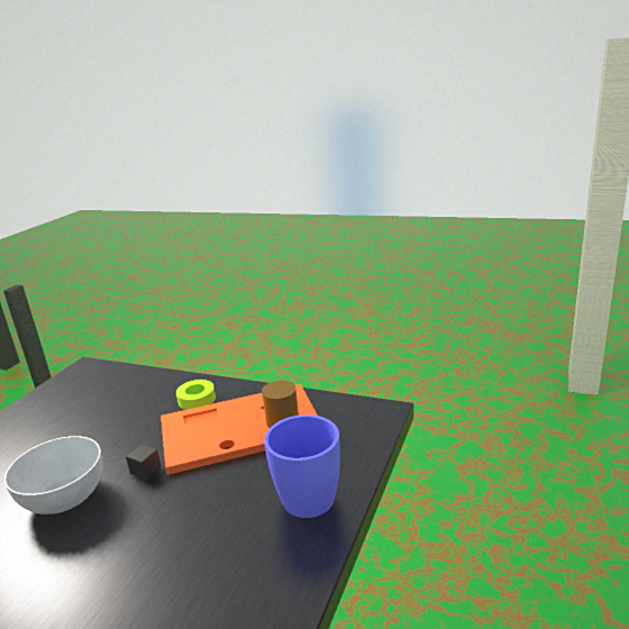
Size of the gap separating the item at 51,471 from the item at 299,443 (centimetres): 21.3
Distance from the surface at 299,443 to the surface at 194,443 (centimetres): 17.1
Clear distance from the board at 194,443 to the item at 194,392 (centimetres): 1.2
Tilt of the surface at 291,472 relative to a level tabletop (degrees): 88
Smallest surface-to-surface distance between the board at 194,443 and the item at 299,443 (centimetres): 7.6
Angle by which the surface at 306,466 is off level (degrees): 89
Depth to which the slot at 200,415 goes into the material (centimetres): 0.4
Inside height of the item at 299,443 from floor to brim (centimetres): 8.5
